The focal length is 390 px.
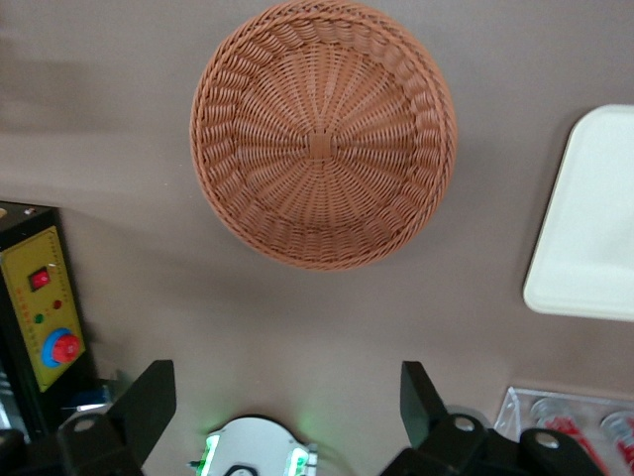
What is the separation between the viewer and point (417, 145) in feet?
1.448

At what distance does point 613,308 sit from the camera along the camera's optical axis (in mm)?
515

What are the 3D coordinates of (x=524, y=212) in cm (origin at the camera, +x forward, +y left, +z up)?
(47.7, -25.6, 3.8)

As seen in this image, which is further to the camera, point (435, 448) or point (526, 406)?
point (526, 406)

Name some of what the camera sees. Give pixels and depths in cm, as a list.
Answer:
- bare wicker basket (324, 134): 45.6 cm
- tray (594, 228): 47.4 cm

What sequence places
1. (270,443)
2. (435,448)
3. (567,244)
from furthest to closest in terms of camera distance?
1. (270,443)
2. (567,244)
3. (435,448)

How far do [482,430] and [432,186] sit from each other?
35.0 cm

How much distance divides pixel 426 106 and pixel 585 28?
176mm

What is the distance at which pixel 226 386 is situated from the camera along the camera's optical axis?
66.7cm

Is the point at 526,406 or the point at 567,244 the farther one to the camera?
the point at 526,406

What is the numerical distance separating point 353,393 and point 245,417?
201mm

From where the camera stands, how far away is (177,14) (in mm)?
431

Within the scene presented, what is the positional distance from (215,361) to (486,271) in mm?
451

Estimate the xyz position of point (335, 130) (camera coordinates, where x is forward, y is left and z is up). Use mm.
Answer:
(452, -18, 133)

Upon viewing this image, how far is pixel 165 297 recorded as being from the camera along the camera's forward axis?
0.601m

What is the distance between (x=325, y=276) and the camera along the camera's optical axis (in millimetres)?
550

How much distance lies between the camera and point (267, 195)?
497mm

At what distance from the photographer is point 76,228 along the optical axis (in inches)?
22.32
